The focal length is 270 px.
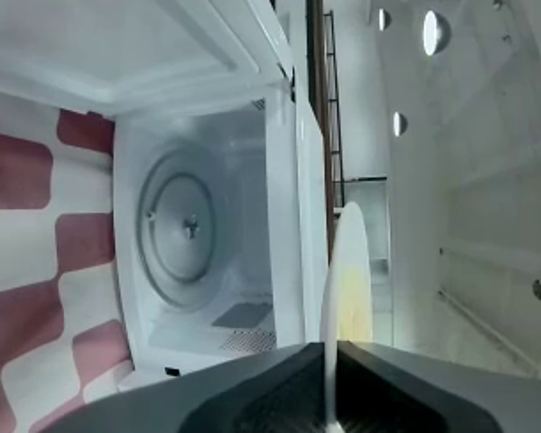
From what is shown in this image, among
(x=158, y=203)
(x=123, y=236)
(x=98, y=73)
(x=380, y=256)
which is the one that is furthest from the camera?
(x=380, y=256)

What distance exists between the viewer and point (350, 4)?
553.1 centimetres

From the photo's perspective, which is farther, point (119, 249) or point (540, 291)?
point (540, 291)

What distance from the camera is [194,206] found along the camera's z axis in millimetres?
451

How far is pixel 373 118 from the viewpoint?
5800 millimetres

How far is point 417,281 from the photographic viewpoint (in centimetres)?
544.6

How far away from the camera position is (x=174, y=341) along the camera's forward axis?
0.327 m

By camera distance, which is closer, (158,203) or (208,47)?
(208,47)

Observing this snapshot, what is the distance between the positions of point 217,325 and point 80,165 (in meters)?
0.275

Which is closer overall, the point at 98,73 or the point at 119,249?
the point at 98,73

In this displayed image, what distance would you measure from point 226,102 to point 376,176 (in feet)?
20.373

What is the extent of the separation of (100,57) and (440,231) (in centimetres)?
636.6

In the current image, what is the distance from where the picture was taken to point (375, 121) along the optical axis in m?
5.798

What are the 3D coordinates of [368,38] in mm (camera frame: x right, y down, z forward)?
(2274, -4477, 5576)

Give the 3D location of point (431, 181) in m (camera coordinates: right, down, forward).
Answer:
(3.548, -0.768, 5.203)

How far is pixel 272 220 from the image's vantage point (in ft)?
0.870

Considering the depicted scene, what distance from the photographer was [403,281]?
558.0 centimetres

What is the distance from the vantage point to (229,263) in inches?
21.78

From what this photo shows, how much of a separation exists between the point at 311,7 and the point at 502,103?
3.575 metres

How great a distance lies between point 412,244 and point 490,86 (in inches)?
145.16

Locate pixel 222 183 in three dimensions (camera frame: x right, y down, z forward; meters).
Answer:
(-0.097, -0.066, 0.544)

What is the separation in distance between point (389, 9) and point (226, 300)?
7268 mm

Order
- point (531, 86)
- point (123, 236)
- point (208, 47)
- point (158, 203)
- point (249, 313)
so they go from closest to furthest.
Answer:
point (208, 47), point (123, 236), point (158, 203), point (249, 313), point (531, 86)
